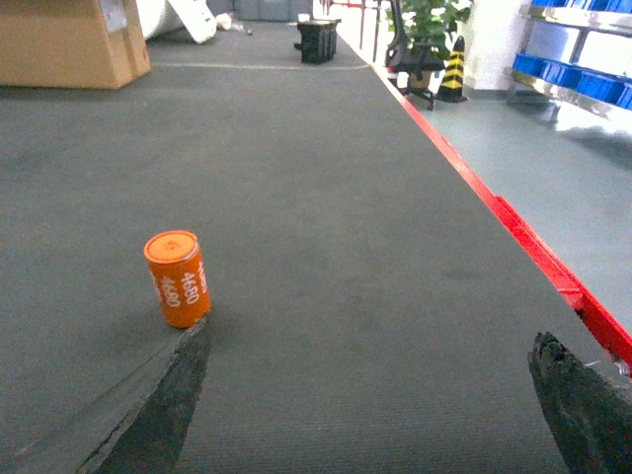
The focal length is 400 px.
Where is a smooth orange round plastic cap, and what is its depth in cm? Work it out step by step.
Pixel: (174, 246)
Edges: (145, 246), (196, 246)
Size in pixels = 196 - 145 = 51 px
Actual size ≈ 4.2 cm
Depth = focal length * actual size / size in pixels = 400 * 4.2 / 51 = 32.9 cm
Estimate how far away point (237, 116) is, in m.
0.925
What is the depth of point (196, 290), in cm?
35.1
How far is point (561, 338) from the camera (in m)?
0.380
